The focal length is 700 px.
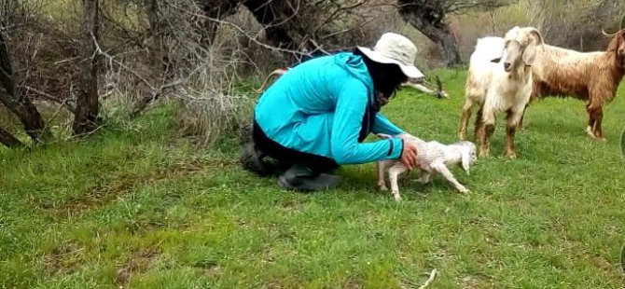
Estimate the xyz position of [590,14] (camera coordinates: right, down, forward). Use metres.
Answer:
(7.55, -3.53, 19.03)

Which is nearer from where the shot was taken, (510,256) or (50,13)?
(510,256)

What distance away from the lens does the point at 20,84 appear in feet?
22.9

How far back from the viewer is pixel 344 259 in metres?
4.30

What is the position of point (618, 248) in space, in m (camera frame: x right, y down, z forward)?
(2.09, 0.71, 4.80)

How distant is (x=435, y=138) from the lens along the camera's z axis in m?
8.16

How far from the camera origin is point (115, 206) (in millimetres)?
5199

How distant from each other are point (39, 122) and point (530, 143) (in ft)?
18.0

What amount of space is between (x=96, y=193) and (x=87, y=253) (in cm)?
123

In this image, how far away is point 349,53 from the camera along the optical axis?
5.59 meters

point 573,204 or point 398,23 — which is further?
point 398,23

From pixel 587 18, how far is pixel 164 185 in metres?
16.4

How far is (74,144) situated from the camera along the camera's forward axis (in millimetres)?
6750

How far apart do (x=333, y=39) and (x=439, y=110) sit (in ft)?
9.90

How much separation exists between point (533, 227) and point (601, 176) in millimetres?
2095

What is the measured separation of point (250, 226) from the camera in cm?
489

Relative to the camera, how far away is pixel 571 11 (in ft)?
62.0

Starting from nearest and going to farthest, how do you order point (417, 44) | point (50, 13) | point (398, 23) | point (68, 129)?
1. point (68, 129)
2. point (50, 13)
3. point (398, 23)
4. point (417, 44)

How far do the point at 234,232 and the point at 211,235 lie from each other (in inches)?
6.2

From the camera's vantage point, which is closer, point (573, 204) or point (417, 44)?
point (573, 204)

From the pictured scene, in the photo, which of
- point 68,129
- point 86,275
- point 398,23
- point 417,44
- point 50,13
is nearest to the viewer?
point 86,275

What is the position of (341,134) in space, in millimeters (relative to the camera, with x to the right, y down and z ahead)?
(215, -72, 5141)

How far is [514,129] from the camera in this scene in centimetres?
760
